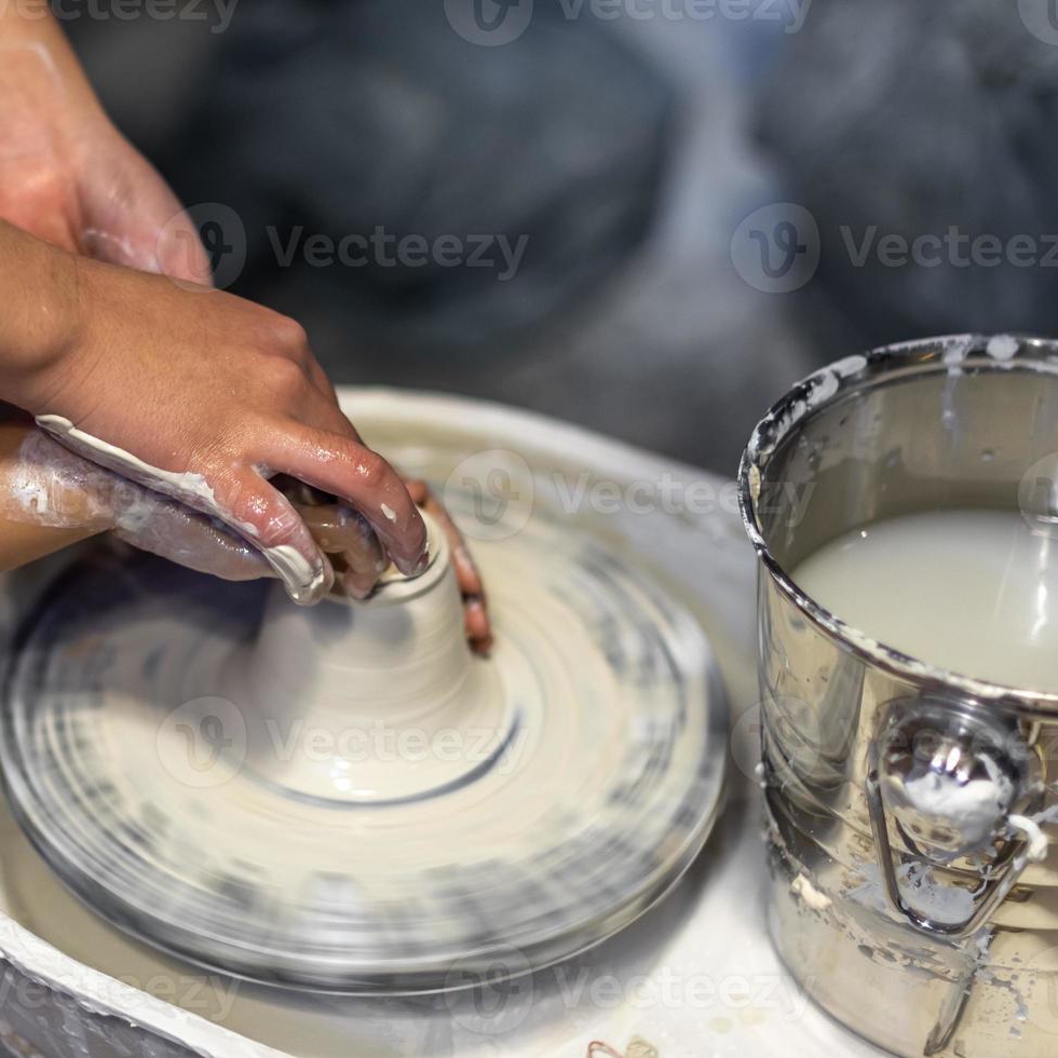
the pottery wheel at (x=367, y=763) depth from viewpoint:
92 centimeters.
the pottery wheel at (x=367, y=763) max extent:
30 centimeters.
